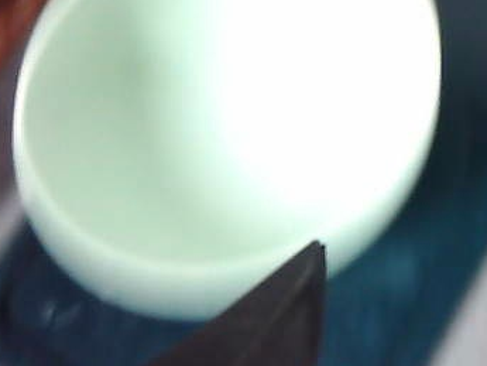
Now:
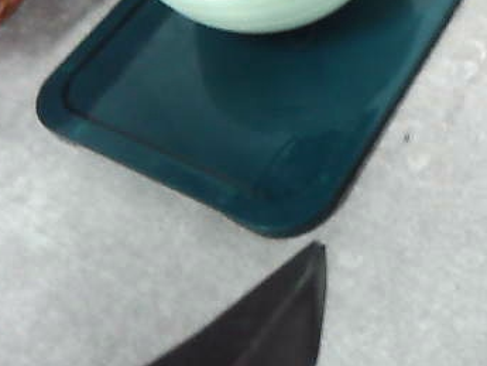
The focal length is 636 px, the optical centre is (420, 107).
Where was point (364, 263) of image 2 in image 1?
out of view
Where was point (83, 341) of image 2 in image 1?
out of view
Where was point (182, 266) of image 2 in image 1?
out of view
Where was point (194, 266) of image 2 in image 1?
out of view
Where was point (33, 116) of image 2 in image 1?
out of view
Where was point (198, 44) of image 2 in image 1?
hidden
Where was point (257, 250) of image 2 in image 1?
out of view
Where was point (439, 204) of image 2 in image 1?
out of view
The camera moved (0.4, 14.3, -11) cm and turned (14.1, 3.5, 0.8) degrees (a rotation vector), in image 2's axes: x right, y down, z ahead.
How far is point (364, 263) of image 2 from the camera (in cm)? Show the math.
Same point in image 1: out of view, so can't triangulate
Depth by eye ~ 25.8 cm
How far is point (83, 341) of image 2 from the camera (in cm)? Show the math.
Same point in image 1: out of view, so can't triangulate
Depth by eye ~ 25.1 cm
